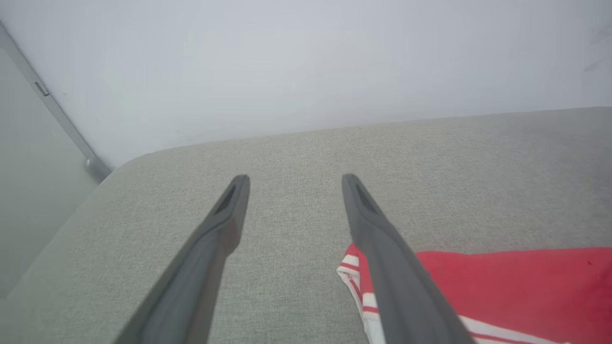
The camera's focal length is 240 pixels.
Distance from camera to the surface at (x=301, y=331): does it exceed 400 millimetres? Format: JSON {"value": false}
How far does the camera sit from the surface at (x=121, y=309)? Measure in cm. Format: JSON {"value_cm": 21.3}
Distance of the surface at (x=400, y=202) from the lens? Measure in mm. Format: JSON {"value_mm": 282}
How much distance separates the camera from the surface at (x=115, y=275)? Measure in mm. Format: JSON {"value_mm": 241}
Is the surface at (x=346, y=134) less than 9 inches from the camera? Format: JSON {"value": false}
